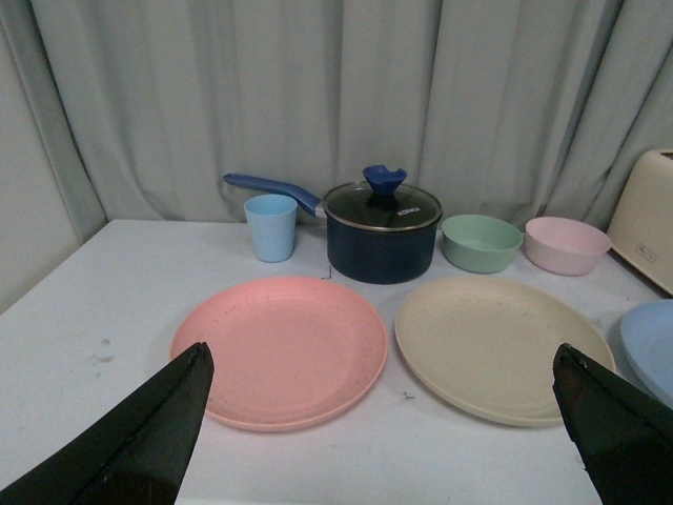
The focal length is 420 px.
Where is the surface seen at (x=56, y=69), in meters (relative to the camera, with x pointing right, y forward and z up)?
(-0.387, 0.574, 0.261)

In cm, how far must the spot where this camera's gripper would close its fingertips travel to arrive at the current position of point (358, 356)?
35.7

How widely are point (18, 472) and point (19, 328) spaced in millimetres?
212

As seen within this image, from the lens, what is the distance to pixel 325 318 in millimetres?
508

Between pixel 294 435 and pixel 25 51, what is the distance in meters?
0.584

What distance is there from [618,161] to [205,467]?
0.693m

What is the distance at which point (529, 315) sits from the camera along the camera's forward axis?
1.688ft

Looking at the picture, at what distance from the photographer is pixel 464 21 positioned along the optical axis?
0.521 metres

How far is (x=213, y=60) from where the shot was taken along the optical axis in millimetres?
571

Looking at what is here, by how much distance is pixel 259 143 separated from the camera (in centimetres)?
62.6

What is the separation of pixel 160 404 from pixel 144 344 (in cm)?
44.3

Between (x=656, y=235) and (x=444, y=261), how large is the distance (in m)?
0.291

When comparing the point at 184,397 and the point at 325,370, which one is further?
the point at 325,370

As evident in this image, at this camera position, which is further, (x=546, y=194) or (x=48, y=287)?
(x=546, y=194)

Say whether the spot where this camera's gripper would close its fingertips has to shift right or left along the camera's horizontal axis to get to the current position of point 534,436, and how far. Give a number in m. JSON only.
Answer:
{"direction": "right", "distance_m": 0.171}

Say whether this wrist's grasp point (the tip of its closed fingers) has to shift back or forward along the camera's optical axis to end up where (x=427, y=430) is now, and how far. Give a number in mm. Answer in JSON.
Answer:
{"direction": "forward", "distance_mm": 278}

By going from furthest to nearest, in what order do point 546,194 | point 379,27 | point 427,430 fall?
point 546,194, point 379,27, point 427,430

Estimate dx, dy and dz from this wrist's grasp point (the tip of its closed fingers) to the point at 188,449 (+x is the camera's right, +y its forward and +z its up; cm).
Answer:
(-4.0, -1.2, -2.0)

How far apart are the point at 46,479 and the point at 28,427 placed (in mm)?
415

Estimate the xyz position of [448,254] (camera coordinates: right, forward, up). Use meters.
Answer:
(0.168, 0.629, 0.007)

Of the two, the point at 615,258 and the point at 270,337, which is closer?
the point at 270,337

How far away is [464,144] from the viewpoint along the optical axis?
623 mm

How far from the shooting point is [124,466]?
6.7 cm

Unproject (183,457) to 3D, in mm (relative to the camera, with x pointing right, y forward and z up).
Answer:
(-32, 87, -42)

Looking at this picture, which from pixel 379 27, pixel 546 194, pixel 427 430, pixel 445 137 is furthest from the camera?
pixel 546 194

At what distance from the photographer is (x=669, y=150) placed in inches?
23.81

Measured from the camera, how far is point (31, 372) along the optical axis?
43.4 cm
